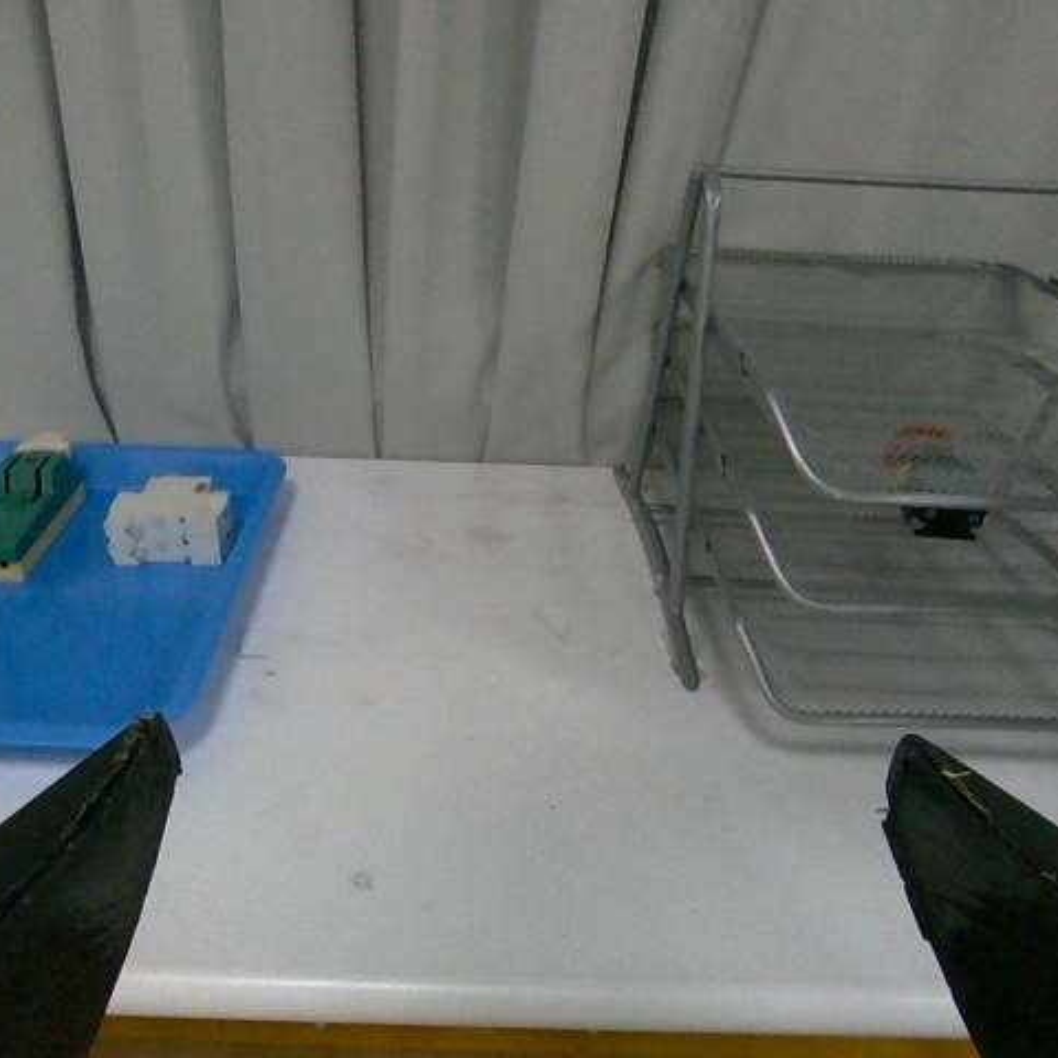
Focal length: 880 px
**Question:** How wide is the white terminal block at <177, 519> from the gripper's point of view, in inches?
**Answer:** roughly 3.3 inches

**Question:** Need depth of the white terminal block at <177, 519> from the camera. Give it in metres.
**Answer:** roughly 0.590 metres

